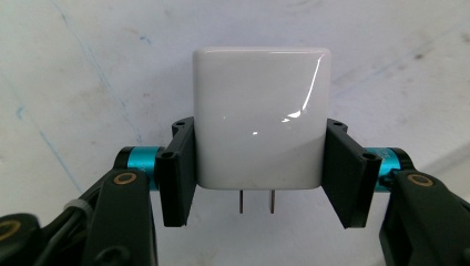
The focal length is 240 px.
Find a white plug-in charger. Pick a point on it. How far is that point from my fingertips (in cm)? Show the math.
Where the fingertips would meet: at (256, 137), depth ≈ 11.2 cm
White plug-in charger: at (262, 85), depth ≈ 8.7 cm
Ahead = object depth − fingertip depth = 8.7 − 11.2 = -2.5 cm
Right of the fingertips ≈ 0.0 cm
Down from the fingertips ≈ -1.9 cm
Distance = √(ahead² + right² + down²) = √((-2.5)² + 0.0² + (-1.9)²) = 3.1 cm
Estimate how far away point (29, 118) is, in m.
0.150
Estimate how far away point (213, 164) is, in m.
0.093
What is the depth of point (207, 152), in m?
0.092
